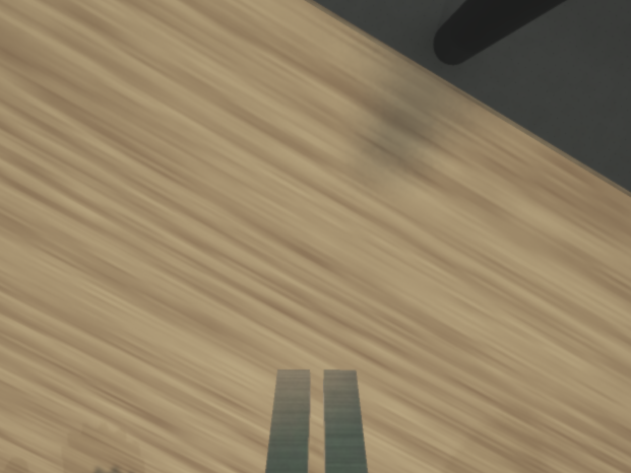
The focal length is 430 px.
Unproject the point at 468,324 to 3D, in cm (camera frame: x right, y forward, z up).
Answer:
(6.5, 18.2, -3.7)

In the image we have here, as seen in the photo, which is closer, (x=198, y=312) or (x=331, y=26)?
(x=331, y=26)

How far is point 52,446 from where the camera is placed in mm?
203

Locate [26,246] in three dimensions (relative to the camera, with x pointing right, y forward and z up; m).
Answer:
(-0.122, 0.181, -0.004)

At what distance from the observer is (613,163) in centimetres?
96.2

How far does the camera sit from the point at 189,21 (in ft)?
0.525

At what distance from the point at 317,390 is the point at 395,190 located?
0.095m

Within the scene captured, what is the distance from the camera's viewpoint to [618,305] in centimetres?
17.8

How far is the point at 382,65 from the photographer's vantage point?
161 millimetres

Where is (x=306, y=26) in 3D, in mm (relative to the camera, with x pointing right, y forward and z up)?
(-3, 159, 78)

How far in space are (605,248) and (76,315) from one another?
225 millimetres

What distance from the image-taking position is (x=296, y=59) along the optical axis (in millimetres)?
162

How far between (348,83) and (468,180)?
0.198 feet

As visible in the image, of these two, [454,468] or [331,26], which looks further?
[454,468]

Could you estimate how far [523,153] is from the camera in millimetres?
166

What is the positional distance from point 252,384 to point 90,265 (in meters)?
0.087

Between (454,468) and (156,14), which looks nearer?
(156,14)

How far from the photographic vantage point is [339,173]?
170 mm

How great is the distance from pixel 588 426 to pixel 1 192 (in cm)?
27.3

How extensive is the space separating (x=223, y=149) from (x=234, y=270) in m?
0.050

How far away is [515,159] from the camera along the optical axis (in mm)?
167
